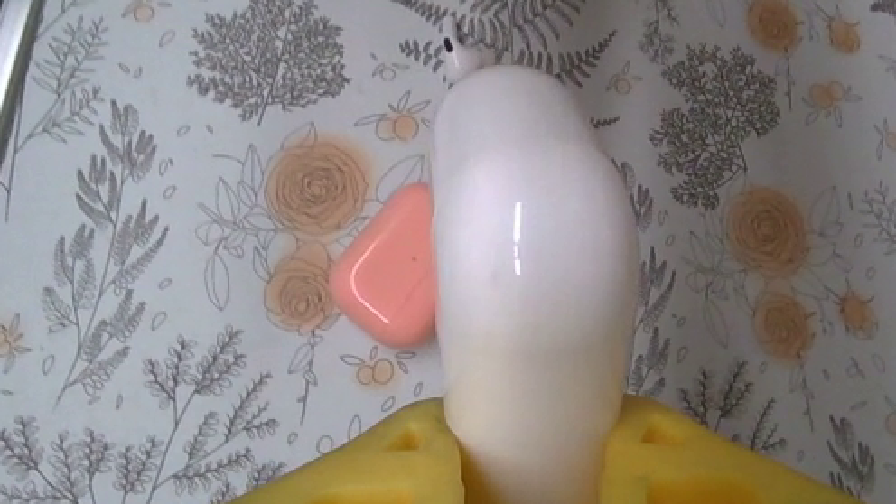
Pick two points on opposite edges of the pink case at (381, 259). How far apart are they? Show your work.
Real size ≈ 4.9 cm
Edge pixels: (379, 210), (385, 343)
Apparent size = √((385 - 379)² + (343 - 210)²) = 133 px
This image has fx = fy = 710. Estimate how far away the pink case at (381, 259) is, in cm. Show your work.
Distance = focal length · real size / apparent size = 710 · 4.9 / 133 = 26.2 cm
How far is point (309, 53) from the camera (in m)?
0.293
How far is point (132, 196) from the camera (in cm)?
26.2
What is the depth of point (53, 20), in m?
0.274
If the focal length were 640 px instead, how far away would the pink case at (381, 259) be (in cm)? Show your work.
Distance = focal length · real size / apparent size = 640 · 4.9 / 133 = 23.6 cm
